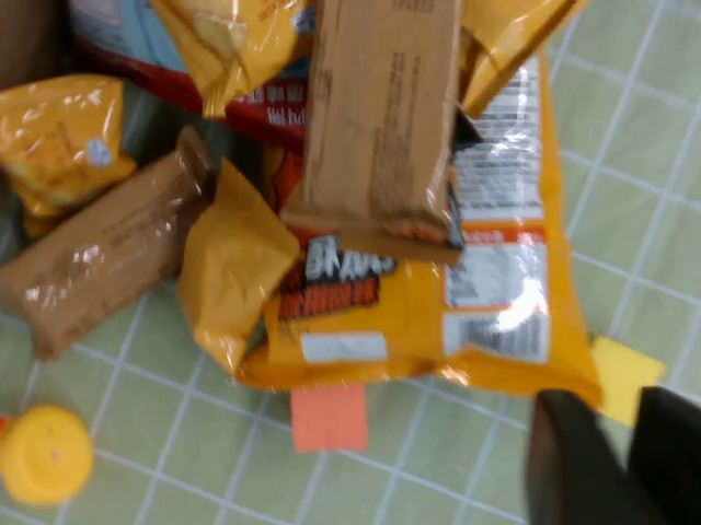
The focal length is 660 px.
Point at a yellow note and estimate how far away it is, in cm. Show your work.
Position in the image: (628, 377)
Endpoints: (603, 413), (631, 349)
Apparent span = √((631 − 603)² + (413 − 349)²) = 70 px
True span ≈ 3.8 cm
Distance = focal length × true span / apparent span = 660 × 3.8 / 70 = 35.8 cm
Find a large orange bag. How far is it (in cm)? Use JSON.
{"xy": [438, 316], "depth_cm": 30.1}
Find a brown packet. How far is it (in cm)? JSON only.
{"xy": [378, 121], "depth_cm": 23.5}
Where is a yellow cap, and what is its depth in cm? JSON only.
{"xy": [45, 454], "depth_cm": 31.6}
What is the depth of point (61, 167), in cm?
29.5
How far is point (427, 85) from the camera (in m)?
0.233
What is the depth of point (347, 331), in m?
0.300
